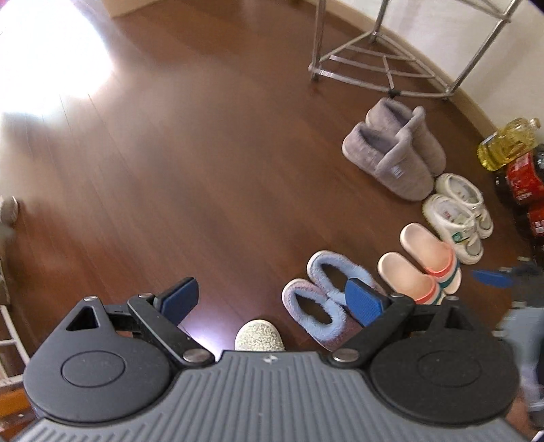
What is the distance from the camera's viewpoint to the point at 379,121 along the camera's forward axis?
0.583 metres

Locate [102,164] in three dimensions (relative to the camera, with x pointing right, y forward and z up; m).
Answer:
(-0.580, 0.700, 0.197)

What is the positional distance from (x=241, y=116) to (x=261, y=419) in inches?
29.64

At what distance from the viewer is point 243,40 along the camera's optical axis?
767mm

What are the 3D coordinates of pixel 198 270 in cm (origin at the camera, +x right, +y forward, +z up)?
(-19.6, 62.6, -12.3)

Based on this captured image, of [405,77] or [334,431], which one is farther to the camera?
[405,77]

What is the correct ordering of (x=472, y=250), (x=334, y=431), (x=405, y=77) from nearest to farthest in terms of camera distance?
1. (x=334, y=431)
2. (x=472, y=250)
3. (x=405, y=77)

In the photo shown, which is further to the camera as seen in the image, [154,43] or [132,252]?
[154,43]

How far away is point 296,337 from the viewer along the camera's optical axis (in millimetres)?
586

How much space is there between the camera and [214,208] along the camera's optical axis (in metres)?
0.653

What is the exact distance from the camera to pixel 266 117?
2.282 feet

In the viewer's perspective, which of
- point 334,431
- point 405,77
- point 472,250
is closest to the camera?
point 334,431

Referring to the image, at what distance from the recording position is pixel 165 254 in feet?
2.089

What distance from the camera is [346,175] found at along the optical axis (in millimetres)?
652

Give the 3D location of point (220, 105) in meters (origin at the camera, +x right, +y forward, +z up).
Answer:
(-0.166, 0.712, 0.361)

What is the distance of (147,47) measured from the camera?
80.4 cm

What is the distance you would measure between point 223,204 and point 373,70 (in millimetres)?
662

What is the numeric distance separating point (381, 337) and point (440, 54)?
0.913 m

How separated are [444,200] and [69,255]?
1.166 meters

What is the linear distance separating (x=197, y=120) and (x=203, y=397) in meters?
0.778

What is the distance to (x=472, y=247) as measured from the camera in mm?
544

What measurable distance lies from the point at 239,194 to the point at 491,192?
0.818m

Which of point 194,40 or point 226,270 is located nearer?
point 226,270
